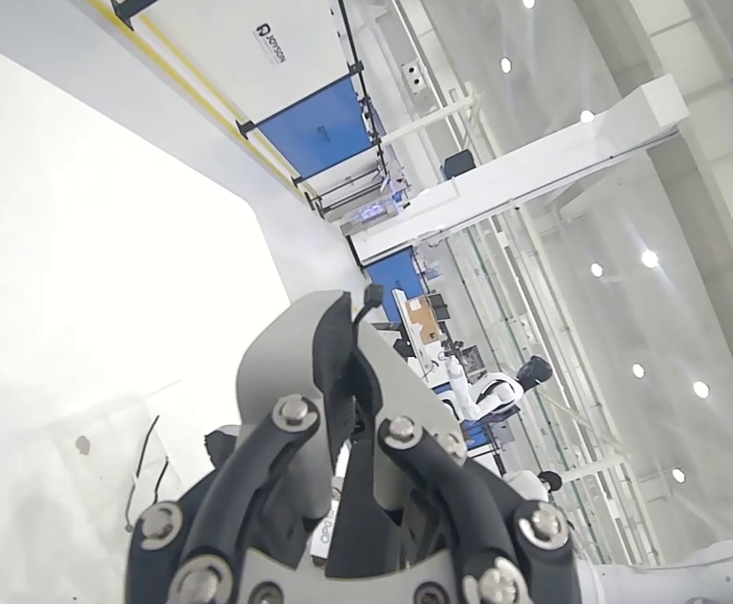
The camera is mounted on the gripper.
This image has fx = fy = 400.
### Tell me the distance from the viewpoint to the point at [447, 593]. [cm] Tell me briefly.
Relative to the camera, the point at [447, 593] sits at a depth of 5.8 centimeters.

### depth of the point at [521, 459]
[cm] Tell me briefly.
In camera coordinates, the point at [521, 459] has a depth of 574.2 centimeters.

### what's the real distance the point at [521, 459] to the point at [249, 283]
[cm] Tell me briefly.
The point at [521, 459] and the point at [249, 283] sit about 611.2 centimeters from each other.

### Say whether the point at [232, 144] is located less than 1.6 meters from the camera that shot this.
no

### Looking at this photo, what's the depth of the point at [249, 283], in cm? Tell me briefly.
From the viewpoint of this photo, the point at [249, 283] is 68.5 centimeters away.

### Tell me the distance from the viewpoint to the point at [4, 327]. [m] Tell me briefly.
The point at [4, 327] sits 0.242 meters from the camera.

